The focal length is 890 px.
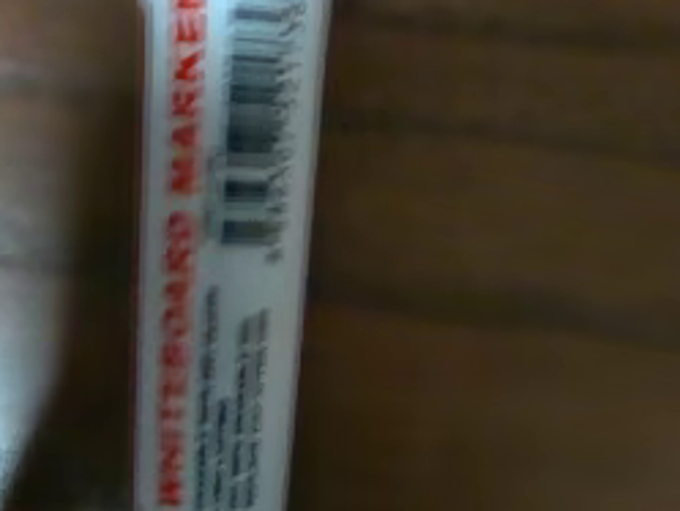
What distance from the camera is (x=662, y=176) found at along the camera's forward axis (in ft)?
0.306

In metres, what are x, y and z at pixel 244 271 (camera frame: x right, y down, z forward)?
(-0.008, 0.001, 0.074)

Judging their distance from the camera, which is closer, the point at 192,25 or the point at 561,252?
the point at 192,25

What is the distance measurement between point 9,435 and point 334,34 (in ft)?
0.172

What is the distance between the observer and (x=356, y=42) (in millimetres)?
87

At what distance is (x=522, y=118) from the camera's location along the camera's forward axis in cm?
9.0

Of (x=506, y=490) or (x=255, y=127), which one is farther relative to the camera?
(x=506, y=490)

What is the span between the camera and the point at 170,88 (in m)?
0.072

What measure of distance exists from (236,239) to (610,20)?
0.141 feet

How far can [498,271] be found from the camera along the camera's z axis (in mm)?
93

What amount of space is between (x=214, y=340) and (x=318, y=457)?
0.082 ft

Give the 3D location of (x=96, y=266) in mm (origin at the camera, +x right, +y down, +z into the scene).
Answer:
(-25, 1, 87)

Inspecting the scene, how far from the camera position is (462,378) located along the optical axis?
9.4cm

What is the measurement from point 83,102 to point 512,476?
0.059 metres

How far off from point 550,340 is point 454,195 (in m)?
0.018

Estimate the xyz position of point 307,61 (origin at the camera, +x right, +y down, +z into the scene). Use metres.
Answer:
(-0.003, -0.016, 0.073)

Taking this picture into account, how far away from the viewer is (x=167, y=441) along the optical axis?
0.076 m

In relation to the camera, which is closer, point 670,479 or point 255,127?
point 255,127

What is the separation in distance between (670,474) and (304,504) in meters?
0.039

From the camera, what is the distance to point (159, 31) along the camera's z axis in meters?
0.072

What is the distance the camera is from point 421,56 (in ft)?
0.289
